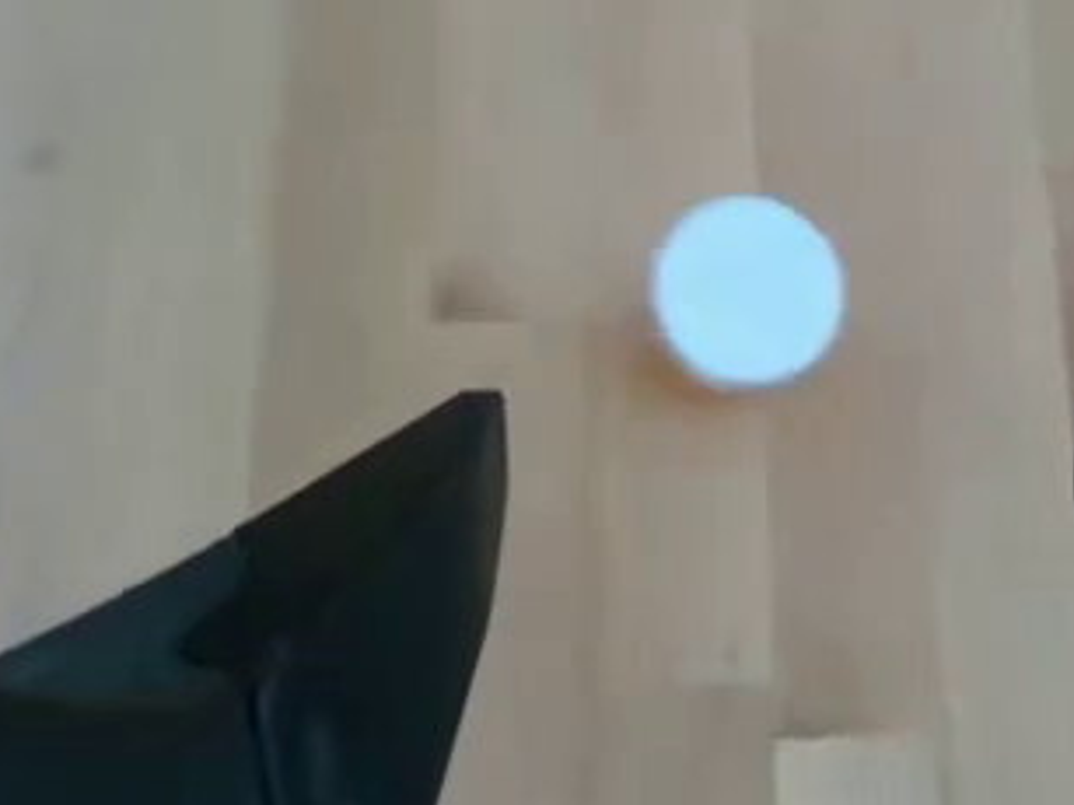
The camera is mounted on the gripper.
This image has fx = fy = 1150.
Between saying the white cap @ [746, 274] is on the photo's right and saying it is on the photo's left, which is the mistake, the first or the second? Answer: the second
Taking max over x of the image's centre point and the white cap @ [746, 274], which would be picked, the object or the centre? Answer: the object
